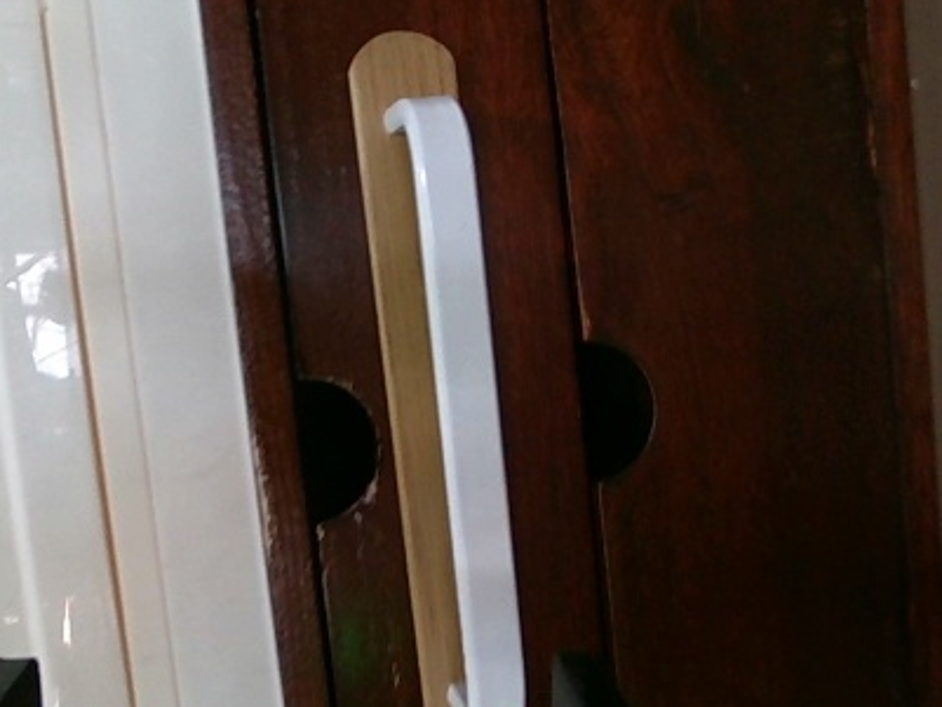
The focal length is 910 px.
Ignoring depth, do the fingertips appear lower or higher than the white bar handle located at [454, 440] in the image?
Lower.
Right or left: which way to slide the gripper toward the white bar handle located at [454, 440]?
Right.
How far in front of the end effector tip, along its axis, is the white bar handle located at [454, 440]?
54 mm.
